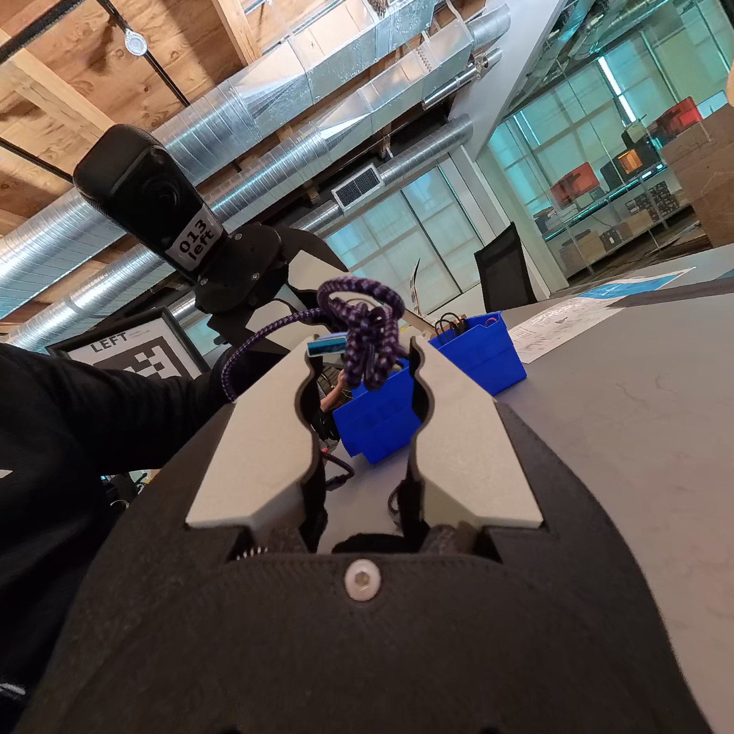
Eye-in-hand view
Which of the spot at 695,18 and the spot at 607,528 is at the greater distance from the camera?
the spot at 695,18

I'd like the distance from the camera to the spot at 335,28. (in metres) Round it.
2.3 m

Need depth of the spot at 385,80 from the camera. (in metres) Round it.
3.0 m

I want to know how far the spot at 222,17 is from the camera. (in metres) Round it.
2.1 m

